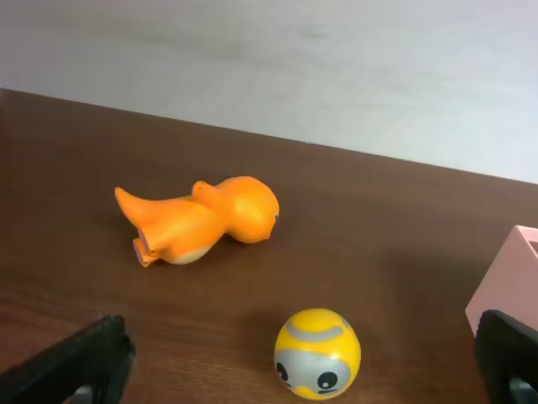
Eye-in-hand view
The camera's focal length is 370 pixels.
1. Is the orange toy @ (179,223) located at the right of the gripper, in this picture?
No
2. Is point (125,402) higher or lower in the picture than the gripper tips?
Lower
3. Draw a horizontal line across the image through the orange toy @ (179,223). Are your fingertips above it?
No
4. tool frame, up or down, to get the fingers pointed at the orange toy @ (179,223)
Down
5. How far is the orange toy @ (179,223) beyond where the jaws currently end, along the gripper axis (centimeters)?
Approx. 19 cm
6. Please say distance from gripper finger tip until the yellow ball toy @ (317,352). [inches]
Approx. 6 in
